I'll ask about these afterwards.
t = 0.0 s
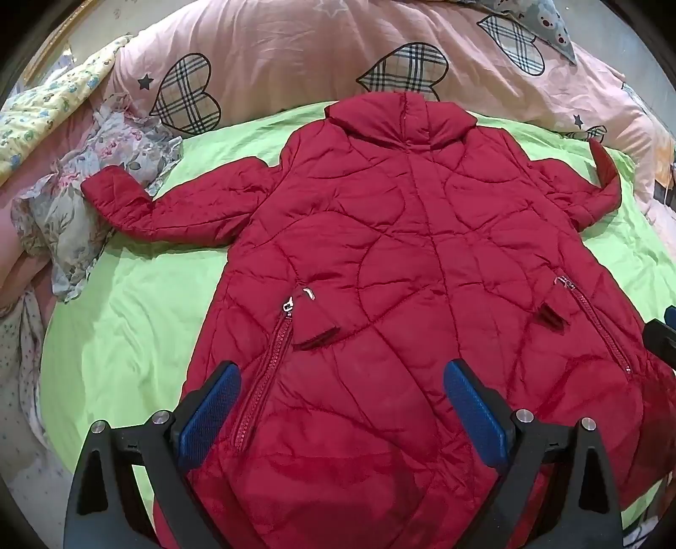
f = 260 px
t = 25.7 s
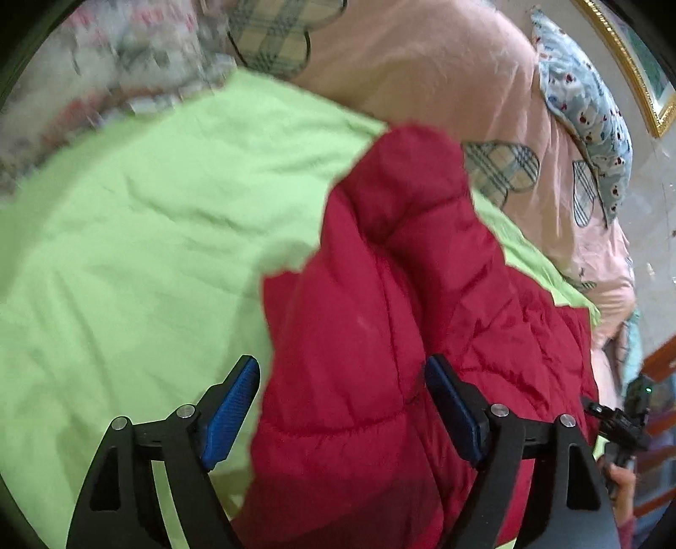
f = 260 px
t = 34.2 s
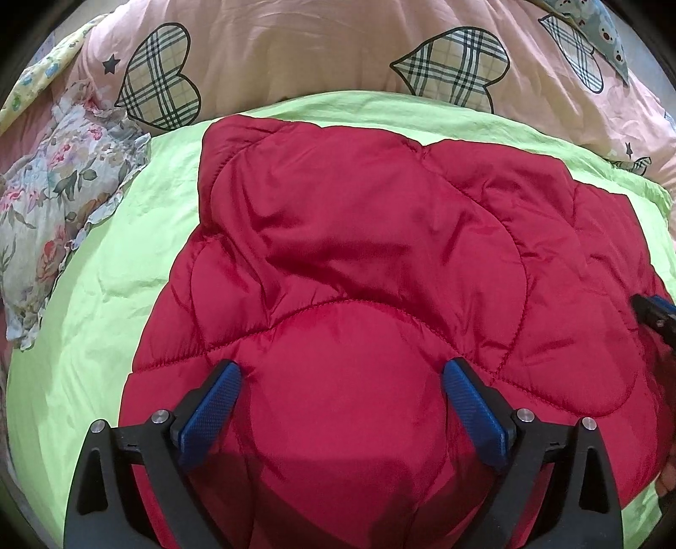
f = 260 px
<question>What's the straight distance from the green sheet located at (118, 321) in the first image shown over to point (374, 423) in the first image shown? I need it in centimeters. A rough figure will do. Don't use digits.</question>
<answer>Thirty-eight centimetres</answer>
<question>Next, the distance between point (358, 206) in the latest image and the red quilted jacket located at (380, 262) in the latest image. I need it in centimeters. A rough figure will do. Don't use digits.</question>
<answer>Three centimetres</answer>
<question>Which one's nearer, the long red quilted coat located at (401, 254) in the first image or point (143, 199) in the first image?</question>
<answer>The long red quilted coat located at (401, 254) in the first image</answer>
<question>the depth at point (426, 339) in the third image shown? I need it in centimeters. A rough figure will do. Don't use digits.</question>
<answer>Eleven centimetres</answer>
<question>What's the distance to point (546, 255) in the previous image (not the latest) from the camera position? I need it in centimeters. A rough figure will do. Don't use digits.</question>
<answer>Fifty-three centimetres</answer>
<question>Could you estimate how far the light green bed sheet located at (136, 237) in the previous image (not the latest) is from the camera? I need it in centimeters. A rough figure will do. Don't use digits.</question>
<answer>Seventeen centimetres</answer>
